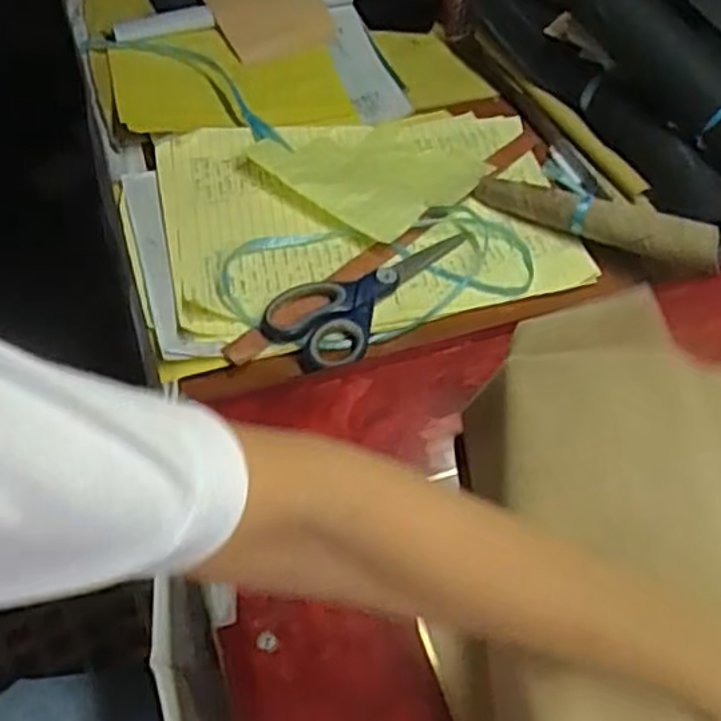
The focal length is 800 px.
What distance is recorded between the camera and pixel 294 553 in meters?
0.304

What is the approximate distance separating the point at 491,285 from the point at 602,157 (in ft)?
0.610

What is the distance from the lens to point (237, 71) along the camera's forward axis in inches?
30.65

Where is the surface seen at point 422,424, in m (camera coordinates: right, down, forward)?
(0.040, 0.041, 0.518)

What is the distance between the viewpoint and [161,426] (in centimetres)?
26.4

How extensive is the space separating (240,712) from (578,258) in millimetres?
416

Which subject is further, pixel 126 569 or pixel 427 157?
pixel 427 157

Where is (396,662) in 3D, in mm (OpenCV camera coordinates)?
(19, 159, 436)

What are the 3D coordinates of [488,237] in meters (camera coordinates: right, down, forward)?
(0.107, -0.103, 0.662)

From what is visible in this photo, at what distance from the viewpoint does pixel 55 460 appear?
232 millimetres

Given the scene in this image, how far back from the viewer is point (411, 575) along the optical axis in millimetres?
317

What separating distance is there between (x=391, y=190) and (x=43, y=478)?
1.629 feet

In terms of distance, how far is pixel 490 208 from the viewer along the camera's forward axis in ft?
2.236

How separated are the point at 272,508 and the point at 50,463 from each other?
0.284 ft

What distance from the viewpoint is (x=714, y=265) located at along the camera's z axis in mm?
600

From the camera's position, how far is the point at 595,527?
40.6 cm

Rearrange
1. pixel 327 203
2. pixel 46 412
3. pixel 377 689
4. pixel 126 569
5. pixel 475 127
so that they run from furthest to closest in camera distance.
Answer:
pixel 475 127 → pixel 327 203 → pixel 377 689 → pixel 126 569 → pixel 46 412

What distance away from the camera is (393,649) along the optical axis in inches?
17.30

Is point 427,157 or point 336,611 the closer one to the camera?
point 336,611

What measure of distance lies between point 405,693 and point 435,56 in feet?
2.059

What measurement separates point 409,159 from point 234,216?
17.1cm

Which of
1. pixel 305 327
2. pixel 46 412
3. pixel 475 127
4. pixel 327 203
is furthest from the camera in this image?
pixel 475 127

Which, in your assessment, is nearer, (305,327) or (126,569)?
(126,569)
